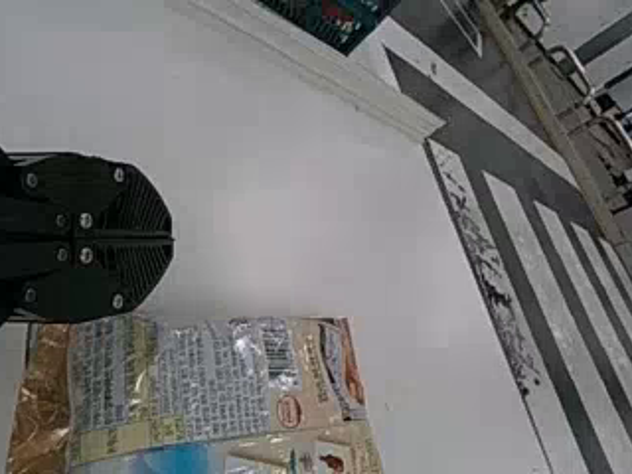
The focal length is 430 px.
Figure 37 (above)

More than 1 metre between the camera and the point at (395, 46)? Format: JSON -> {"answer": true}
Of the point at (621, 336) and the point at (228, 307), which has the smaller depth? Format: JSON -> {"answer": "point at (228, 307)"}
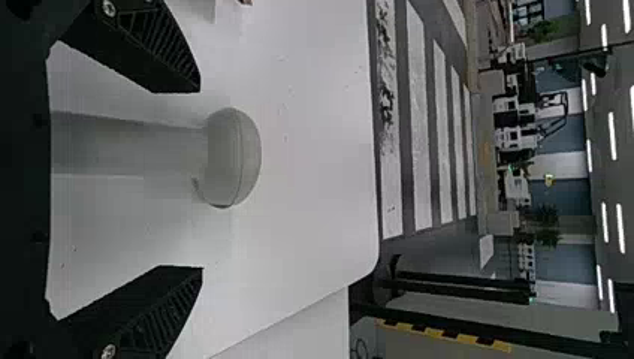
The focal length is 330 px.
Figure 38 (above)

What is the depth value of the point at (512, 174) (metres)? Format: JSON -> {"answer_m": 7.97}
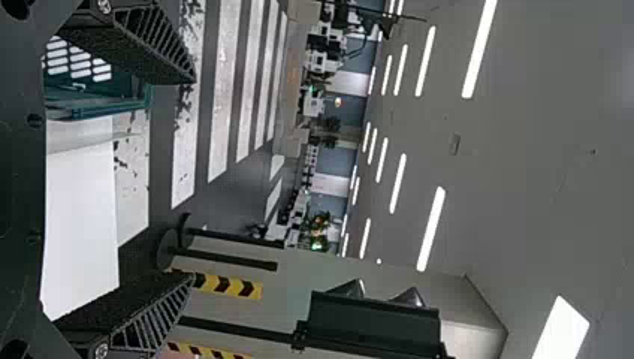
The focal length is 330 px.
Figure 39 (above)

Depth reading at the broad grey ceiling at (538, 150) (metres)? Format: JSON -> {"answer_m": 2.42}
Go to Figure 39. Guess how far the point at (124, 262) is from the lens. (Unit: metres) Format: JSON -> {"answer_m": 2.00}
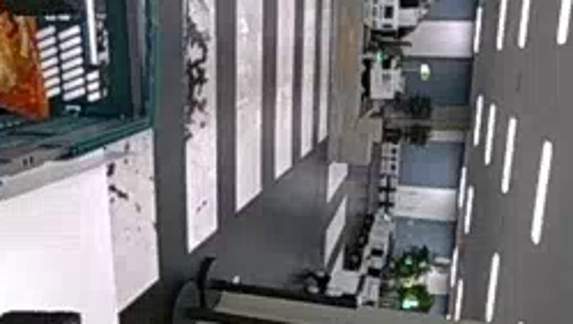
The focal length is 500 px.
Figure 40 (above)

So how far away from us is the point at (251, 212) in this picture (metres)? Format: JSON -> {"answer_m": 3.73}
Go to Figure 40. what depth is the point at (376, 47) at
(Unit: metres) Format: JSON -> {"answer_m": 9.55}
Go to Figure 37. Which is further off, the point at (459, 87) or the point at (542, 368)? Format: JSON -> {"answer": "point at (459, 87)"}
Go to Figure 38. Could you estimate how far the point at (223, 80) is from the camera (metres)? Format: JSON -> {"answer_m": 0.29}
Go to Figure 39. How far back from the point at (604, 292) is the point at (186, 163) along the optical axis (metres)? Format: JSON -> {"answer_m": 0.94}
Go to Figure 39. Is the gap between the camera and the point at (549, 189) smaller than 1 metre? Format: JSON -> {"answer": false}
